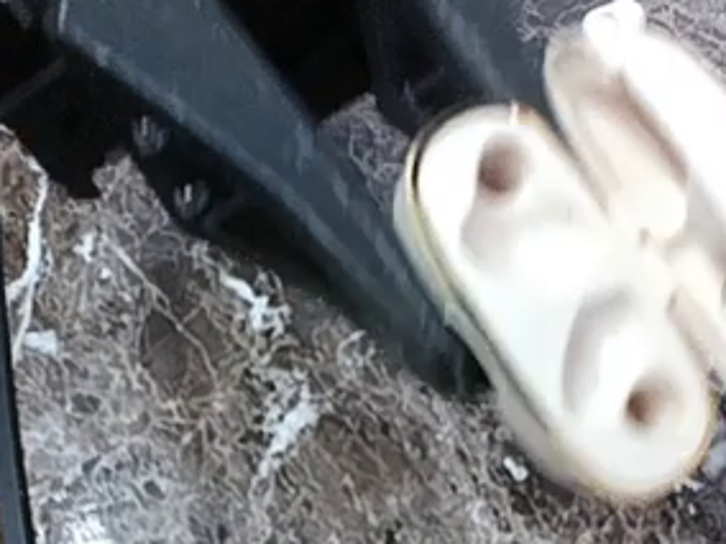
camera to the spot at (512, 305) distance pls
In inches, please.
4.0 inches

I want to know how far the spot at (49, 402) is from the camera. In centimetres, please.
26.2 centimetres

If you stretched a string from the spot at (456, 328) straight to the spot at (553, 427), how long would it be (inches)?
0.7 inches

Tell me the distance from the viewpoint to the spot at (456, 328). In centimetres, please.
11.2 centimetres

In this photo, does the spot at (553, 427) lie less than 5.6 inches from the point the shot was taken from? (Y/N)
Y

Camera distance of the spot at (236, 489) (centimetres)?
23.8 centimetres

